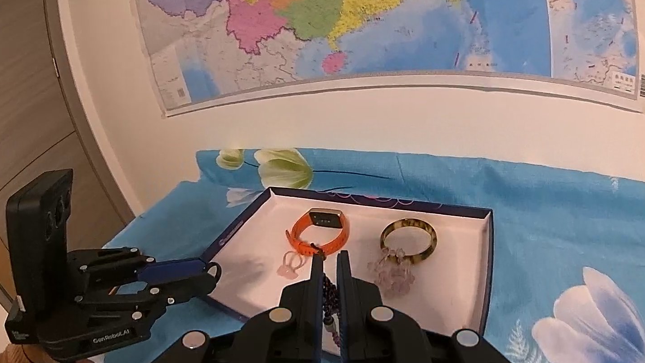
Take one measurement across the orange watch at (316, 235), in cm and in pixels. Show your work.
Actual span ≈ 6.8 cm
Endpoints: (295, 251), (344, 215)
Span in the image = √((344 - 295)² + (251 - 215)²) = 61 px
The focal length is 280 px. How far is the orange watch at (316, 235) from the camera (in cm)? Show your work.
Distance from the camera = focal length × actual span / span in the image = 280 × 6.8 / 61 = 31.2 cm
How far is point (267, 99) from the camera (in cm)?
43.0
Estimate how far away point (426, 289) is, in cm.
23.3
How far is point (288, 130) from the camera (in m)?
0.447
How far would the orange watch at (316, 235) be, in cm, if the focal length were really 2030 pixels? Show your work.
Distance from the camera = focal length × actual span / span in the image = 2030 × 6.8 / 61 = 226.3 cm
